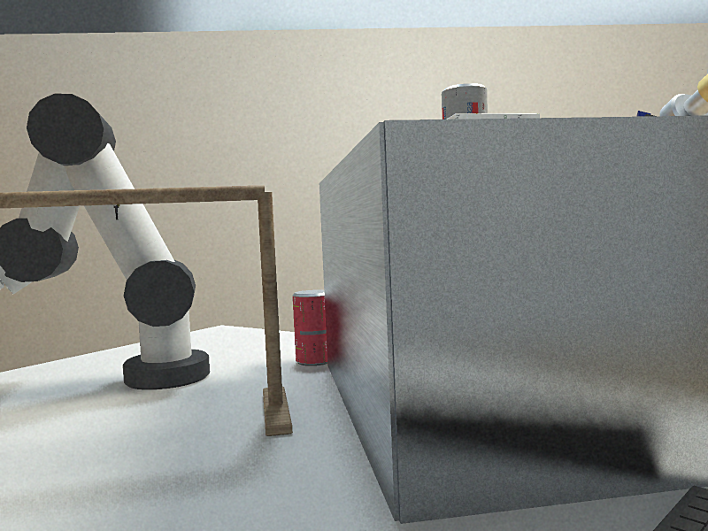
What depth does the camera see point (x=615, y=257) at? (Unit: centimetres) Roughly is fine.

44 centimeters

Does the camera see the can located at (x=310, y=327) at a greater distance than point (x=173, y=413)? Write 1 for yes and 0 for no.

1

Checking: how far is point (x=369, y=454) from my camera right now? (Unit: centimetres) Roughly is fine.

54 centimeters

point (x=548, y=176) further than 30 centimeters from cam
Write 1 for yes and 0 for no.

1

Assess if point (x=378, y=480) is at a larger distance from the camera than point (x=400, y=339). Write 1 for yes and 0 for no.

1

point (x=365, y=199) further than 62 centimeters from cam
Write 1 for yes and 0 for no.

0

